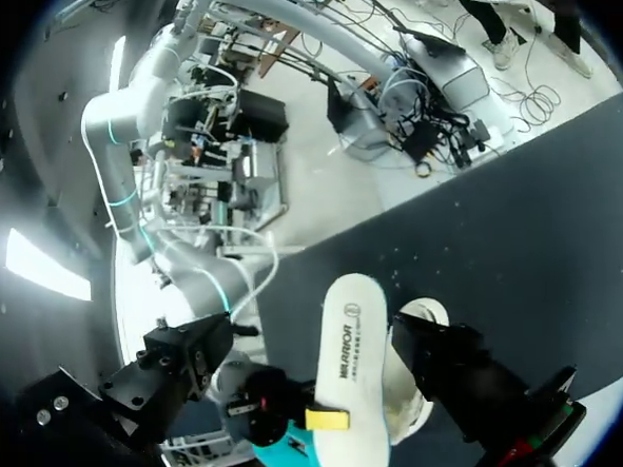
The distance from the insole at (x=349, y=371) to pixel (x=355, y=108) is 1092 mm.
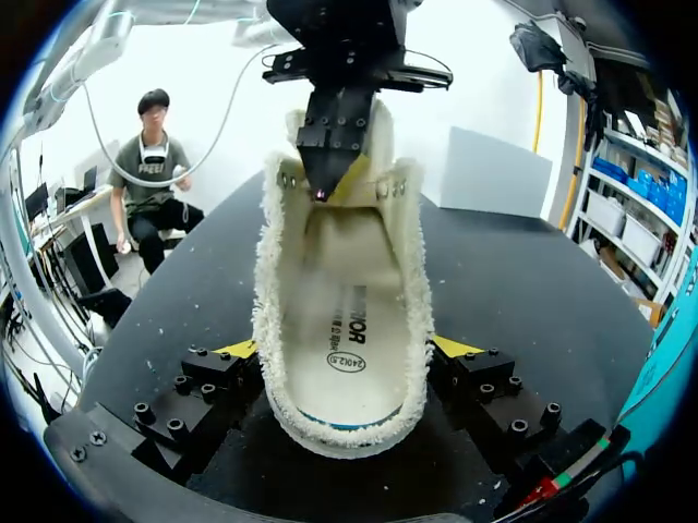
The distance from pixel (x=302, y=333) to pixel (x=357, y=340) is 28 mm.
